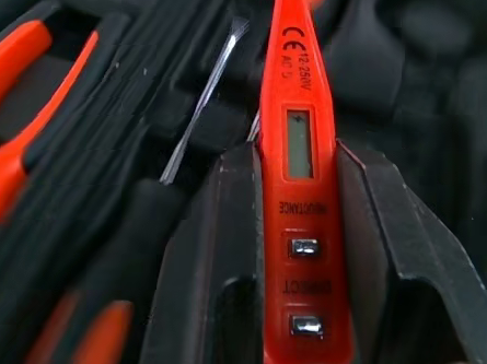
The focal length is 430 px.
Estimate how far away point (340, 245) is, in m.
0.081
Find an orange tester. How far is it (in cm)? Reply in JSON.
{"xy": [306, 304], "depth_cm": 7.8}
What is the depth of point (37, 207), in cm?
12.6
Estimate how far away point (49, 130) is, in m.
0.138
